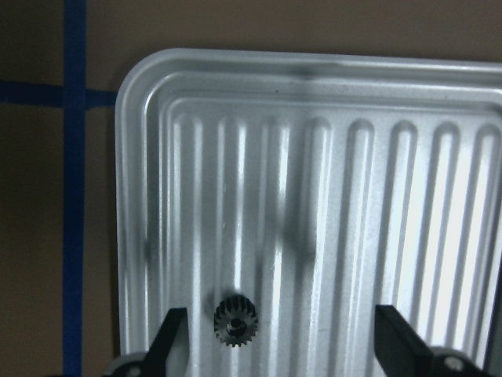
How wide does the small dark bearing gear measure in mm? Answer in JSON.
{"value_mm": 21}
